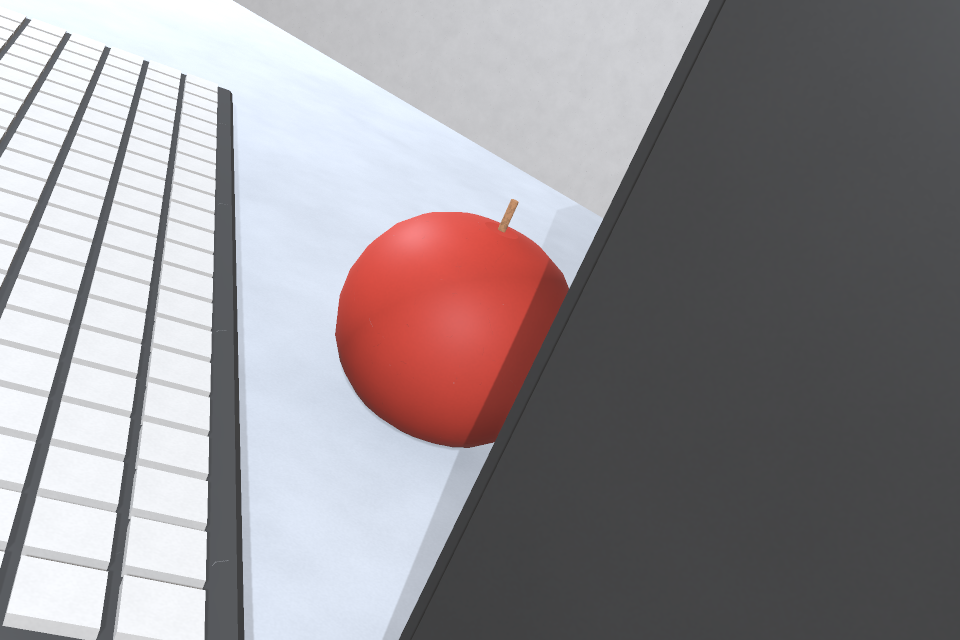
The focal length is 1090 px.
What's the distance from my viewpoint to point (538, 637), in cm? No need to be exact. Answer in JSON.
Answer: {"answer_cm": 16}
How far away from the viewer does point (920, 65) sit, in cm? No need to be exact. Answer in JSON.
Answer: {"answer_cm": 13}
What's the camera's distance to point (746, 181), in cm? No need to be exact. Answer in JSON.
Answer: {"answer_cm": 14}
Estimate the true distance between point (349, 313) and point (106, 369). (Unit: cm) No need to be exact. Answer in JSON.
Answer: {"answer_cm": 8}
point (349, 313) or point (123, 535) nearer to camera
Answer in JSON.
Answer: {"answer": "point (123, 535)"}
